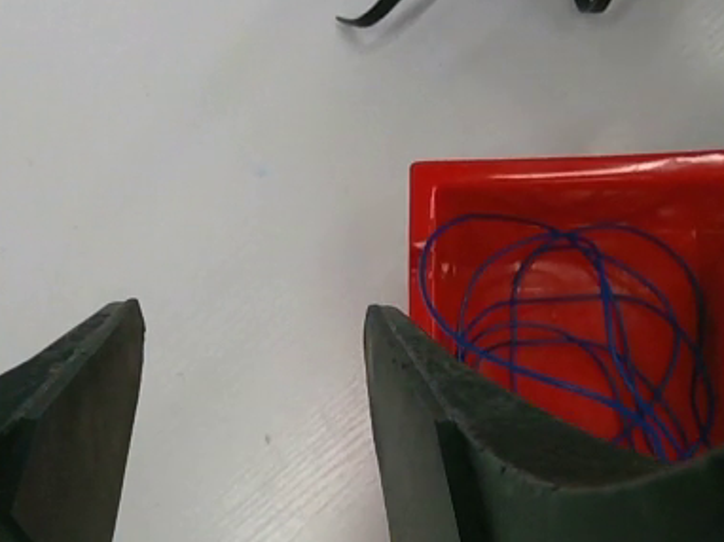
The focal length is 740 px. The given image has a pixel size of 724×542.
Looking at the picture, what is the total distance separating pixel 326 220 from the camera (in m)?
0.346

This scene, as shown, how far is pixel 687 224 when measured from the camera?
0.285m

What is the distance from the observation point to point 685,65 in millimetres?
329

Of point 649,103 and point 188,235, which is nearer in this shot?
point 649,103

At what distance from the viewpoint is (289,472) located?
0.331 m

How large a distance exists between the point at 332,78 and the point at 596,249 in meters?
0.145

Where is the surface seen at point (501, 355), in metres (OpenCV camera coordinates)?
(0.057, 0.035, 0.319)

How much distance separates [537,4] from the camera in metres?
0.344

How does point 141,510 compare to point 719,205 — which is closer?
point 719,205

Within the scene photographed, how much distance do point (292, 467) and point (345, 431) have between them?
0.095 feet

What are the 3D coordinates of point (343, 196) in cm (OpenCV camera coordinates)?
(-0.9, -3.5, 34.6)

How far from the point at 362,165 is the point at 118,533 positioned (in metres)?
0.205

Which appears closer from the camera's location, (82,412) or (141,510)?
(82,412)

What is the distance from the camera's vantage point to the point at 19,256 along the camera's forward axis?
0.371 metres

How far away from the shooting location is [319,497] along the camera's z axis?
32.7 centimetres

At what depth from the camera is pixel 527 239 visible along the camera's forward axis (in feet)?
1.005

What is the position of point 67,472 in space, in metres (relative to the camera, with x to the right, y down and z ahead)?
(-0.038, 0.026, 0.094)

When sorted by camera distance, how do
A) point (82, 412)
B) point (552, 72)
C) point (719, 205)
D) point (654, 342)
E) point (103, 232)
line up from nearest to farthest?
1. point (82, 412)
2. point (719, 205)
3. point (654, 342)
4. point (552, 72)
5. point (103, 232)

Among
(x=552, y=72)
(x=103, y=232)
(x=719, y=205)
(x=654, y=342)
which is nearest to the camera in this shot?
(x=719, y=205)

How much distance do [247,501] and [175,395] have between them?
59 mm

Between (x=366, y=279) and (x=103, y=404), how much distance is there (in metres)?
0.231

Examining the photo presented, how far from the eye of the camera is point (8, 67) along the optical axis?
391 mm

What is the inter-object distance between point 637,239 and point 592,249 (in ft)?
0.057
